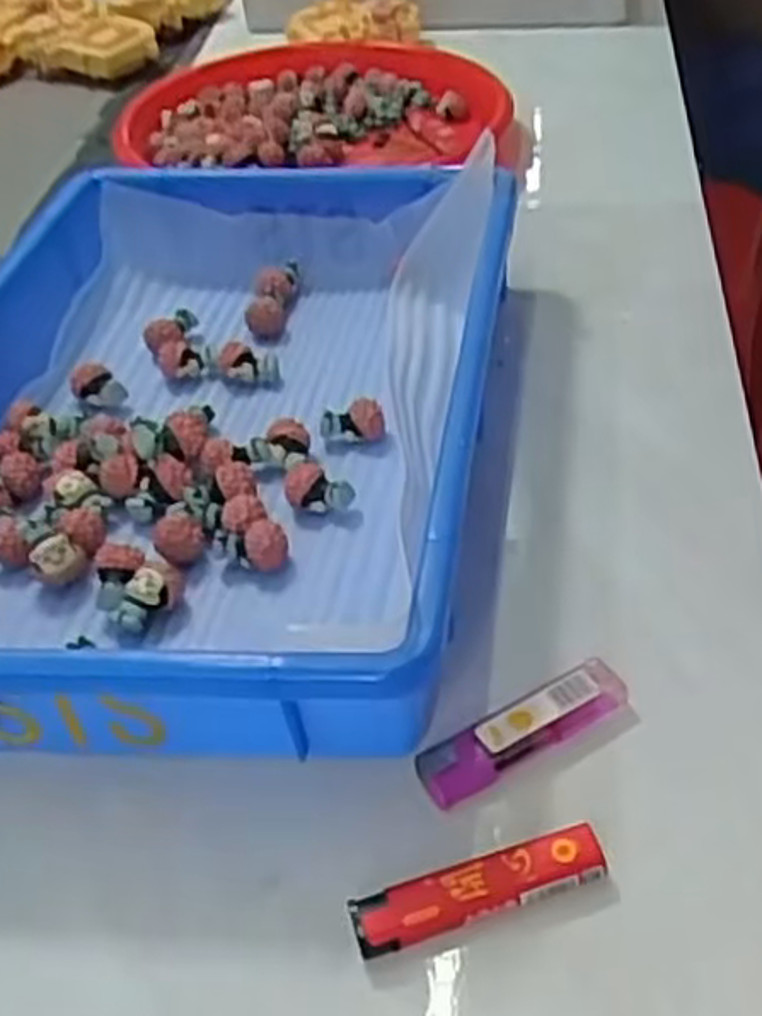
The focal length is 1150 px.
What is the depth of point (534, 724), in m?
0.397
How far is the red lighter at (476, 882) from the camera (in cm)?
35.6
